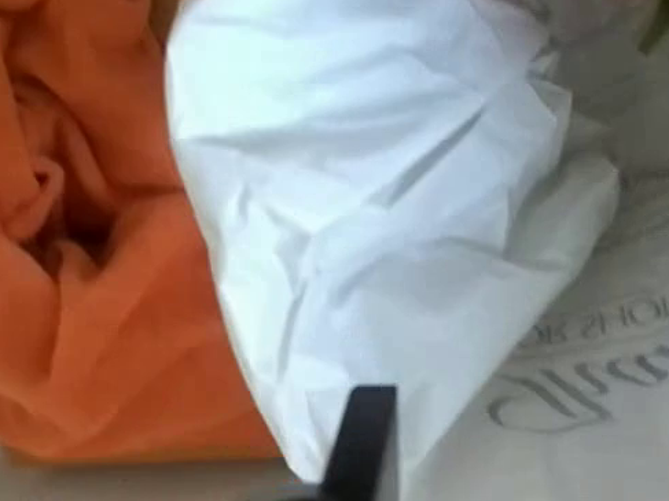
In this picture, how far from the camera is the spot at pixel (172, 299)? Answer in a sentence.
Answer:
The picture puts the spot at pixel (172, 299) at a depth of 602 mm.
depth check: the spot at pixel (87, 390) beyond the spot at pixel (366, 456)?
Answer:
yes
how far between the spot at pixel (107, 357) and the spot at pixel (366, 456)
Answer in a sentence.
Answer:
The actual distance between the spot at pixel (107, 357) and the spot at pixel (366, 456) is close to 468 mm.
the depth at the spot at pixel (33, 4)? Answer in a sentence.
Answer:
Relative to the camera, the spot at pixel (33, 4) sits at a depth of 592 mm.
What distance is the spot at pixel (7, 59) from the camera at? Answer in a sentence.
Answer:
The spot at pixel (7, 59) appears at a camera distance of 591 mm.
